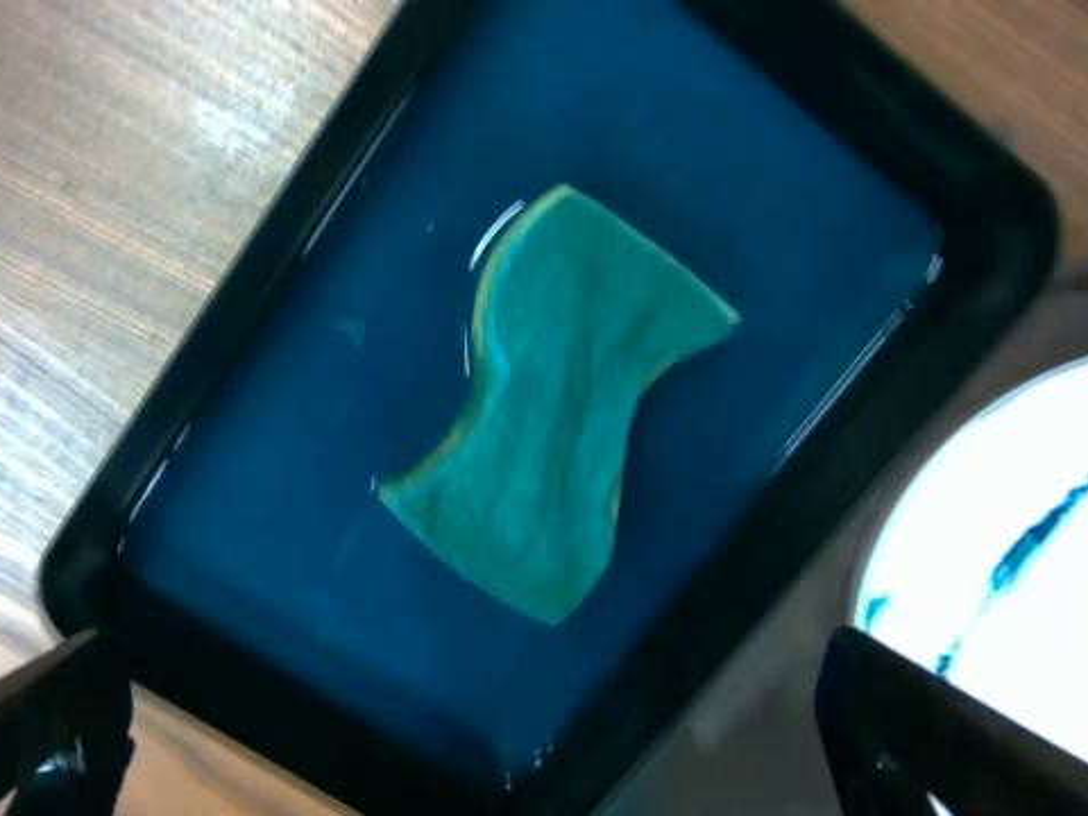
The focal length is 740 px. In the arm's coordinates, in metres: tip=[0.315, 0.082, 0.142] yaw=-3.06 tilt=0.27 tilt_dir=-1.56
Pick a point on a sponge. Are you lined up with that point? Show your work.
Sponge: pixel (592, 307)
Where the gripper would land: (464, 446)
Gap right in the picture ≈ 0.036 m
Gap up in the picture ≈ 0.041 m
Picture right, in the arm's axes = (cos(yaw), sin(yaw)) = (cos(-3.06), sin(-3.06)) = (-0.997, -0.082)
Picture up, in the arm's axes = (-sin(yaw), cos(yaw)) = (0.082, -0.997)
Move = gap right · picture right + gap up · picture up = 0.036 · (-0.997, -0.082) + 0.041 · (0.082, -0.997) = (-0.033, -0.044) m
Goal = tip + move = (0.315, 0.082) + (-0.033, -0.044) = (0.282, 0.038) m
Distance to move = √((-0.033)² + (-0.044)²) = 0.055 m
Lined up (within 0.02 m)? 0.055 ≥ 0.02, so no
